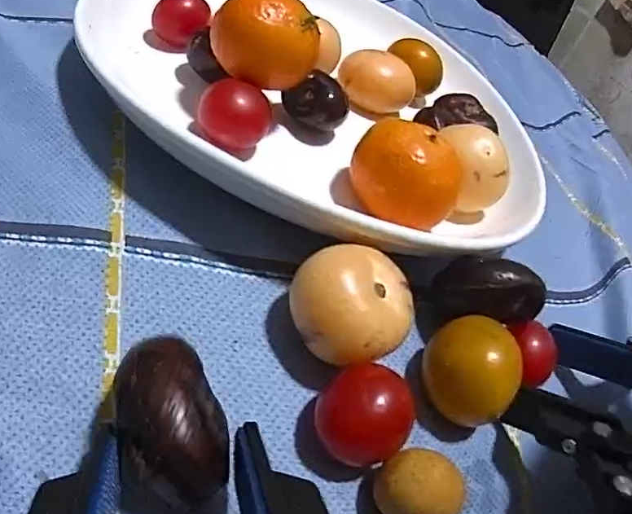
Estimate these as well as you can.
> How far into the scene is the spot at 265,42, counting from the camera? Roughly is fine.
0.18 metres.
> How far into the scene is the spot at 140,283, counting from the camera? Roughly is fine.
0.16 metres.
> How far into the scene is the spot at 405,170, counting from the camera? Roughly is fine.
0.19 metres.
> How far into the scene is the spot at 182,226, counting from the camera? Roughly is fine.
0.18 metres.
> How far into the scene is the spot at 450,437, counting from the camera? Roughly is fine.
0.17 metres.
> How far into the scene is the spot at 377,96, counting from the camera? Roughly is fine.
0.26 metres.
